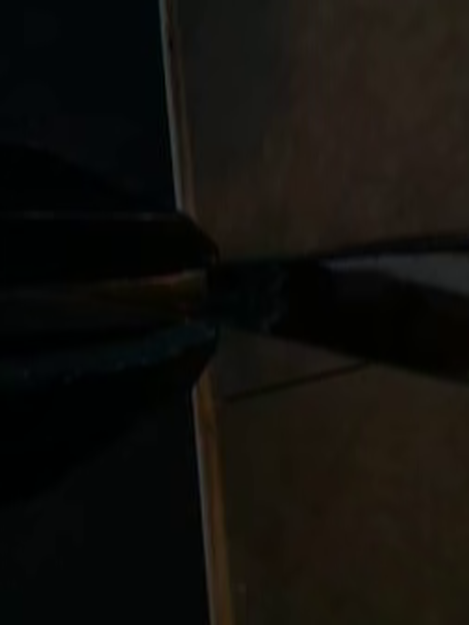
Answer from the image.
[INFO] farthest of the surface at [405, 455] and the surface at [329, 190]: The surface at [329, 190].
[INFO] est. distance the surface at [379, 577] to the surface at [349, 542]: 1.4 inches.
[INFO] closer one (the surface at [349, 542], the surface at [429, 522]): The surface at [429, 522].
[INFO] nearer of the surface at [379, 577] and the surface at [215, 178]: The surface at [379, 577].
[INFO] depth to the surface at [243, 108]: 25.8 inches.
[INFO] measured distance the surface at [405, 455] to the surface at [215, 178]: 13.7 inches.
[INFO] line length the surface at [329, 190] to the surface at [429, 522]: 9.2 inches.
